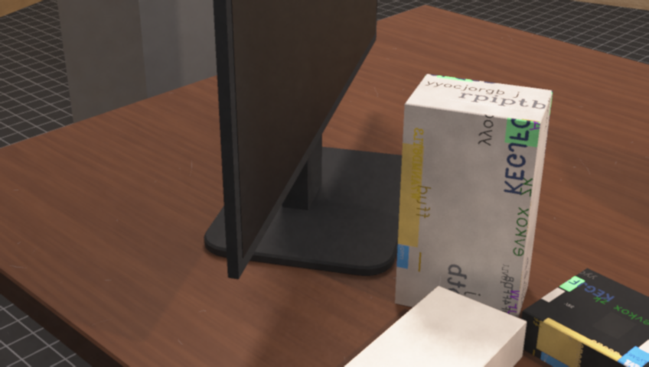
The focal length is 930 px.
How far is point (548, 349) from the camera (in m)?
0.674
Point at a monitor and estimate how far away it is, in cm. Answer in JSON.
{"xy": [278, 129], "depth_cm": 68.6}
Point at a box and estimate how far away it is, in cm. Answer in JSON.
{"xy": [470, 189], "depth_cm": 67.6}
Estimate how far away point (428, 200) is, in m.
0.692
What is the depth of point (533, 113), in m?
0.648
